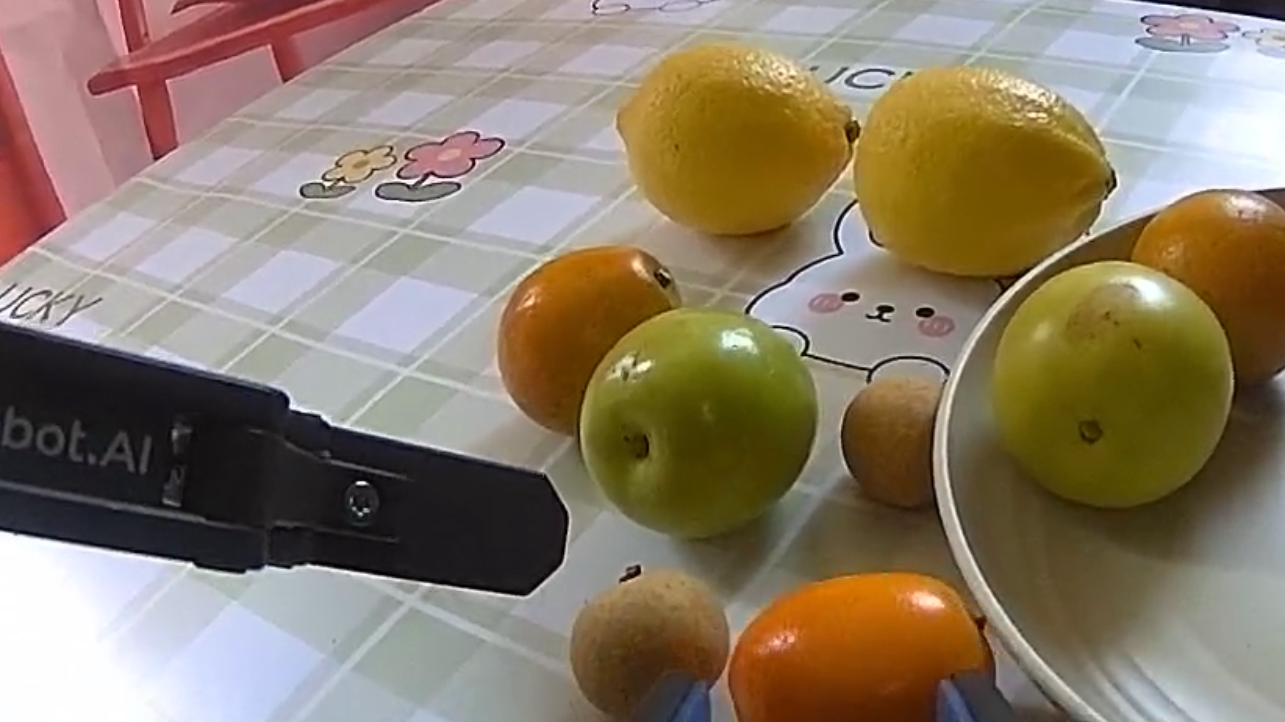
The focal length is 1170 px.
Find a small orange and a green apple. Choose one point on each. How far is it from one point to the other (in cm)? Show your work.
Small orange: at (840, 666), depth ≈ 14.7 cm
Green apple: at (702, 419), depth ≈ 21.1 cm
Difference across the image ≈ 3.9 cm
Depth difference = 21.1 − 14.7 = 6.4 cm
Straight-line distance = √(difference across the image² + depth difference²) = √(3.9² + 6.4²) = 7.5 cm
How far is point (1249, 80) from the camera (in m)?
0.386
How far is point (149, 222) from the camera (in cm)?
41.3
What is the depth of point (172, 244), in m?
0.390
